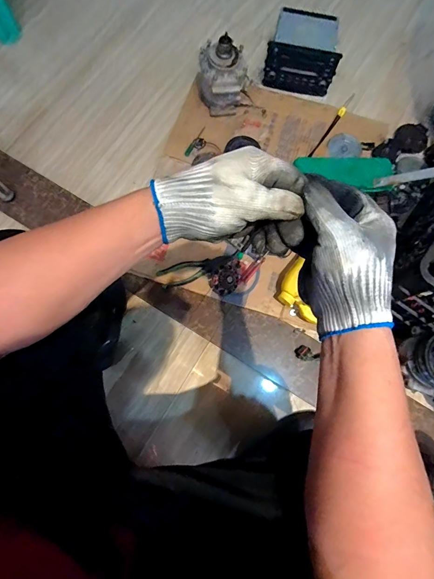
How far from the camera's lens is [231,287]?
0.81 m

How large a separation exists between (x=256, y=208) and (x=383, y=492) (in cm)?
23.9

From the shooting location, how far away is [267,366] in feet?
2.63

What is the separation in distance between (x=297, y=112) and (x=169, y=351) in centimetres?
84.6

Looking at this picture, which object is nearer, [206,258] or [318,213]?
[318,213]

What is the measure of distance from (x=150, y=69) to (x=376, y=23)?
0.82 meters

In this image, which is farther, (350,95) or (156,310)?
(350,95)

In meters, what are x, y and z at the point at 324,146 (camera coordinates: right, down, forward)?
(0.328, -0.436, 0.967)

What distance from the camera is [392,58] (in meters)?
1.08

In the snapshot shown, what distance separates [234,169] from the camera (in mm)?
264

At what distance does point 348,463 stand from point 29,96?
1.29 m

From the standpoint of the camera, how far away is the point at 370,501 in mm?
223

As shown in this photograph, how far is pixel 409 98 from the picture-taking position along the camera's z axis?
1037mm

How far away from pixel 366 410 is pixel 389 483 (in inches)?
2.05

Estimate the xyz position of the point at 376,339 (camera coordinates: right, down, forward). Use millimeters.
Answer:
(123, 39, 241)

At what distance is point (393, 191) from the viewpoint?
905 millimetres

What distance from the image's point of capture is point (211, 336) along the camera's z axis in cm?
81.8

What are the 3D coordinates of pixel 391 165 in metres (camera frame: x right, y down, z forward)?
(0.502, -0.354, 0.907)

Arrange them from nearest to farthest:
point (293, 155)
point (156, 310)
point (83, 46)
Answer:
point (156, 310), point (293, 155), point (83, 46)

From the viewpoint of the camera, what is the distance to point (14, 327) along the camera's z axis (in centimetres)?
26.4

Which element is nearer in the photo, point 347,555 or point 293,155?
point 347,555

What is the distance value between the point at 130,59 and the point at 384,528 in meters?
1.36

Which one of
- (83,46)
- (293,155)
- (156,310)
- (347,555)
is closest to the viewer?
(347,555)
